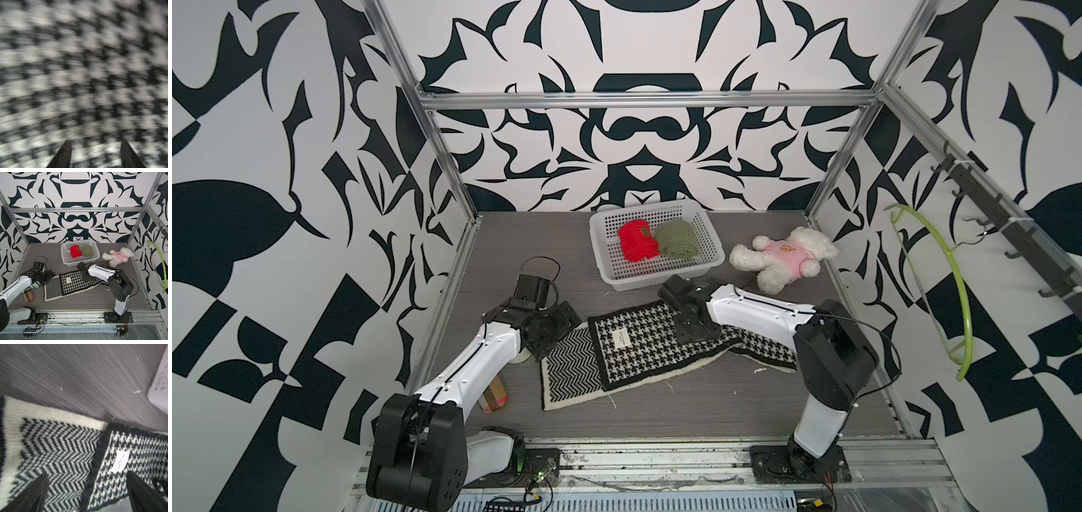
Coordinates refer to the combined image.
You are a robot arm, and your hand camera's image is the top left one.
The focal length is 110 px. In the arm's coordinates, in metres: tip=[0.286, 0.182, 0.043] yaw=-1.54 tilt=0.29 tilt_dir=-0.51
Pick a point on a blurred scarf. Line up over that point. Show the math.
Blurred scarf: at (100, 70)
Where the gripper would land: (96, 124)
Gap right in the image: about 0.003 m
Gap up in the image: about 0.059 m
Image right, in the arm's axes = (cos(yaw), sin(yaw)) = (cos(-1.54), sin(-1.54)) = (0.031, -1.000)
Image up, in the arm's axes = (-sin(yaw), cos(yaw)) = (1.000, 0.031)
Move = gap right * image right + gap up * image up = 0.003 * (0.031, -1.000) + 0.059 * (1.000, 0.031) = (0.059, -0.001) m
Goal = tip + move = (0.286, 0.182) + (0.059, -0.001) = (0.345, 0.181) m
Distance to move = sqrt(0.059^2 + (-0.001)^2) = 0.059 m
Lined up before moving (within 0.02 m)? 0.059 >= 0.02, so no
